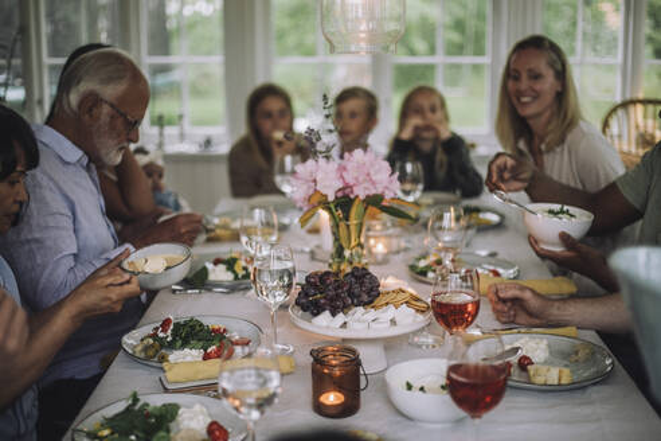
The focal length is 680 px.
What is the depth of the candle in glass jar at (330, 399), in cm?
110.8
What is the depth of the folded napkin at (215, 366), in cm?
121.0
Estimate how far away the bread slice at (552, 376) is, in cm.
118.4
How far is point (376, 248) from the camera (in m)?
2.133
